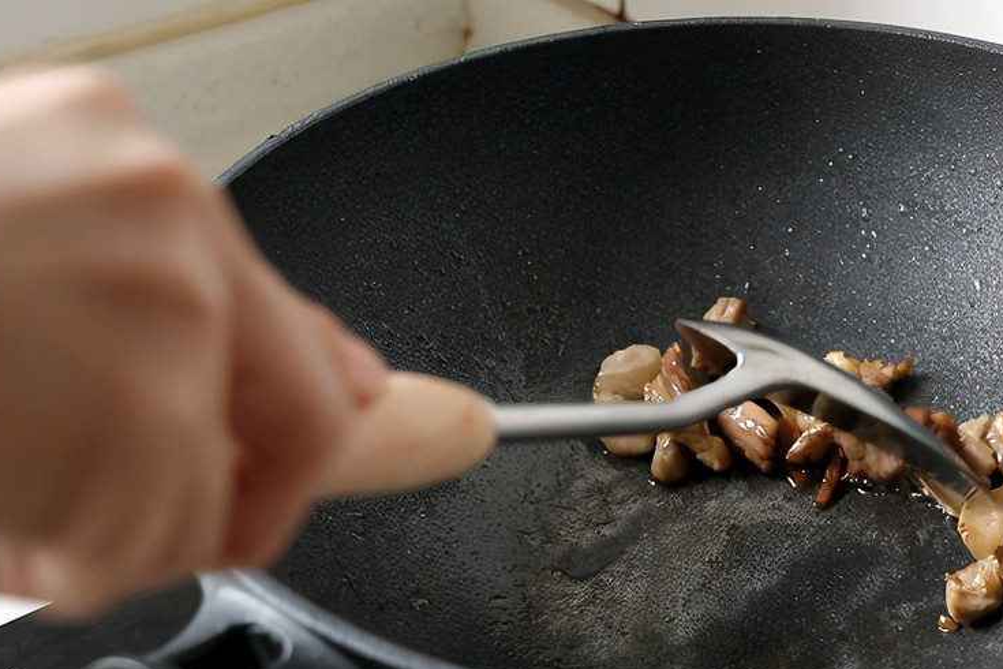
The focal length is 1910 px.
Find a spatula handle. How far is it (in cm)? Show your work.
Pixel: (412, 438)
Opposite edges: (320, 486), (487, 402)
Size in pixels = sqrt((487 - 320)^2 + (486 - 402)^2) = 187 px
Actual size ≈ 4.2 cm
Depth = focal length * actual size / size in pixels = 1910 * 4.2 / 187 = 42.9 cm
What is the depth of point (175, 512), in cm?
37.0
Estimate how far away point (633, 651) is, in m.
0.746
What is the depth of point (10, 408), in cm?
35.1
